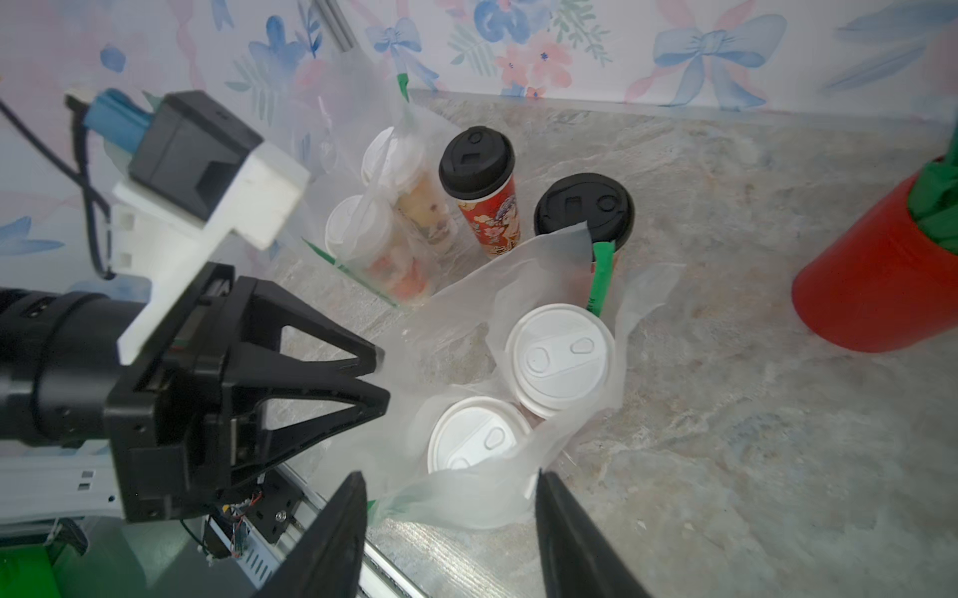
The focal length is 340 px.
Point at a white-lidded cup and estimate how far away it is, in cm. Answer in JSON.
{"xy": [560, 345], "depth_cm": 26.8}
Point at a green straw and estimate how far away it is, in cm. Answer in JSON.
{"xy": [603, 250], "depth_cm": 23.3}
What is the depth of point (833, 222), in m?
0.396
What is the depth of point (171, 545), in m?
0.515
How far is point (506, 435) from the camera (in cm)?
25.5
